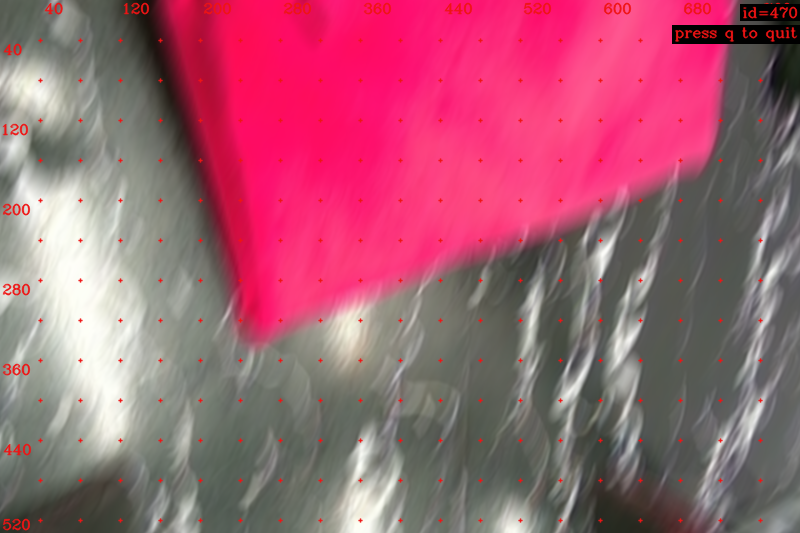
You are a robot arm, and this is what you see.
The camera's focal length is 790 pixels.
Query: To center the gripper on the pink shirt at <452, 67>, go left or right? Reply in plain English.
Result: Looks like right.
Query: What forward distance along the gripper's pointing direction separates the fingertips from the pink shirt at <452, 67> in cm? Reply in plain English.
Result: Around 17.3 centimeters forward.
